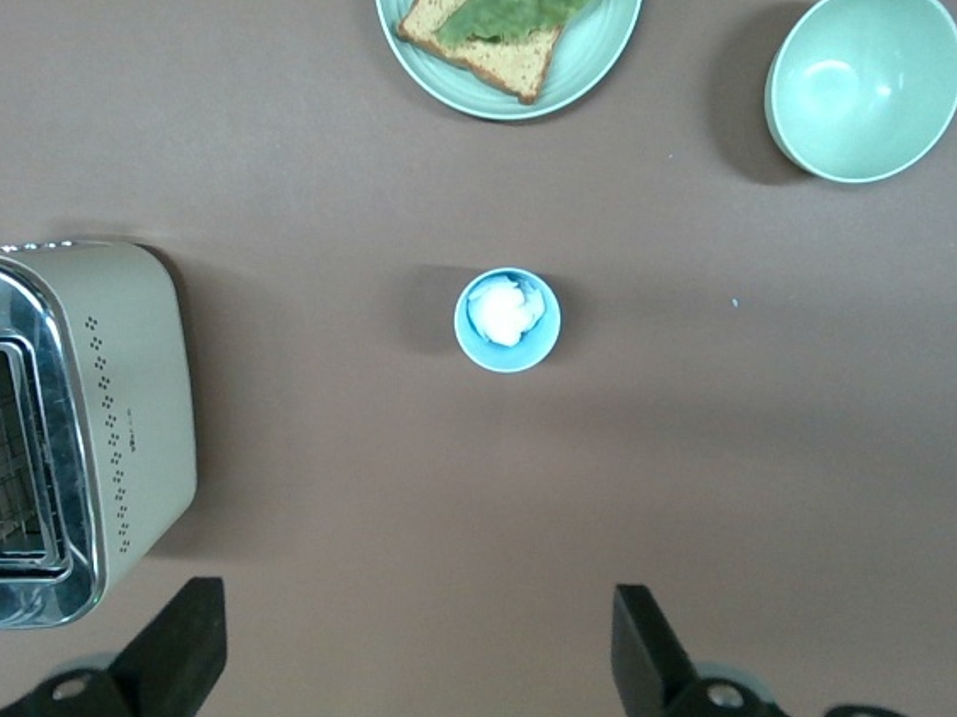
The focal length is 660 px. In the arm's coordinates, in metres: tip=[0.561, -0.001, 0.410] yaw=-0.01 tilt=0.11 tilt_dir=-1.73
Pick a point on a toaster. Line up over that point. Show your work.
Toaster: at (50, 355)
Going straight down, the gripper lands at: (457, 348)
Gap right in the picture ≈ -0.243 m
Gap up in the picture ≈ 0.029 m
Picture right, in the arm's axes = (cos(yaw), sin(yaw)) = (cos(-0.01), sin(-0.01)) = (1.000, -0.010)
Picture up, in the arm's axes = (-sin(yaw), cos(yaw)) = (0.010, 1.000)
Move = gap right × picture right + gap up × picture up = -0.243 × (1.000, -0.010) + 0.029 × (0.010, 1.000) = (-0.243, 0.031) m
Target = tip + move = (0.561, -0.001) + (-0.243, 0.031) = (0.318, 0.030) m
Distance to move = √((-0.243)² + 0.031²) = 0.245 m
Lined up already (within 0.02 m)? 0.245 ≥ 0.02, so no
